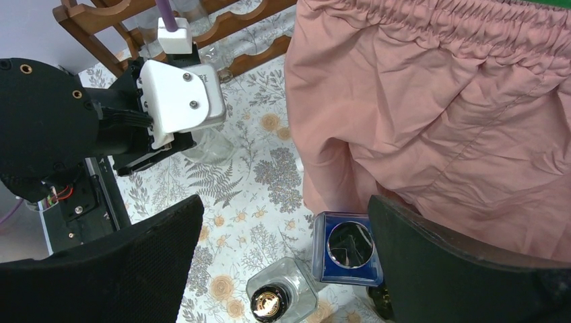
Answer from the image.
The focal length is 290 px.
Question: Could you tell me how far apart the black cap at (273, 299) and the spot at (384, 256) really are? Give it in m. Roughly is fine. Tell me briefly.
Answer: The distance of the black cap at (273, 299) from the spot at (384, 256) is about 0.14 m.

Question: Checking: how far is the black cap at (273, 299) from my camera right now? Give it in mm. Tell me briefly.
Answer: Seen from the camera, the black cap at (273, 299) lies at a depth of 235 mm.

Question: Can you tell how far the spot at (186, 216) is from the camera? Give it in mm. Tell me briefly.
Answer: Measured from the camera, the spot at (186, 216) is 125 mm away.

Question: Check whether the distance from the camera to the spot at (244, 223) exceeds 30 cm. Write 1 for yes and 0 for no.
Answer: 1

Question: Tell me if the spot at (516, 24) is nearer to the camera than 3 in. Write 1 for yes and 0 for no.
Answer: 0

